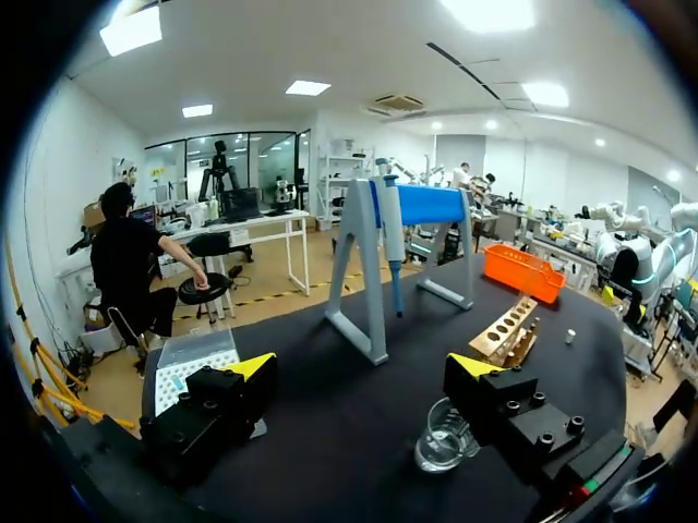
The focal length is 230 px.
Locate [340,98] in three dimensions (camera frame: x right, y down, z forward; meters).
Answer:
(-0.354, -3.228, 3.381)

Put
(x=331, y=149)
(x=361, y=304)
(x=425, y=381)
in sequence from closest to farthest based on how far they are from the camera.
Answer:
(x=425, y=381), (x=361, y=304), (x=331, y=149)

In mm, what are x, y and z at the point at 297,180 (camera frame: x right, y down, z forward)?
(-1632, -2414, 5536)

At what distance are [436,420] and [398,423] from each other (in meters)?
0.066

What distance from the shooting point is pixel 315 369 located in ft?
1.095

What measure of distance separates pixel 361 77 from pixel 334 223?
114.67 inches

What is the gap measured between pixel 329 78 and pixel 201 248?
3104 mm

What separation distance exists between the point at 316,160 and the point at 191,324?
4.135m

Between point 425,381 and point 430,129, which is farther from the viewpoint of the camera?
point 430,129

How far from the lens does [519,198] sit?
4.129 metres

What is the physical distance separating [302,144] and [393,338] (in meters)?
5.955

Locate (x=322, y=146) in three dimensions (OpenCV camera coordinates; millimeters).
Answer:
(-791, -2658, 4305)

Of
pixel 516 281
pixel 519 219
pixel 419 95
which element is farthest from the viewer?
pixel 519 219

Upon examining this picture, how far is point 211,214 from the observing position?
56.29 inches

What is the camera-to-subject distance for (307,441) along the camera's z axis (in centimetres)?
21.8

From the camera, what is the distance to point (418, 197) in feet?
1.216

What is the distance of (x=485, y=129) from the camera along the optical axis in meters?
3.831

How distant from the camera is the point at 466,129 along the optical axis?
425.6 centimetres

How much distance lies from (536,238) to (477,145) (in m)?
4.479

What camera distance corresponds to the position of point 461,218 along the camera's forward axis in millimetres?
460

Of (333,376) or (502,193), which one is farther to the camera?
(502,193)

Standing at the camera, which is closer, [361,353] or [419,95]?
[361,353]

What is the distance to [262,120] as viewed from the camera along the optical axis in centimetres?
435.8
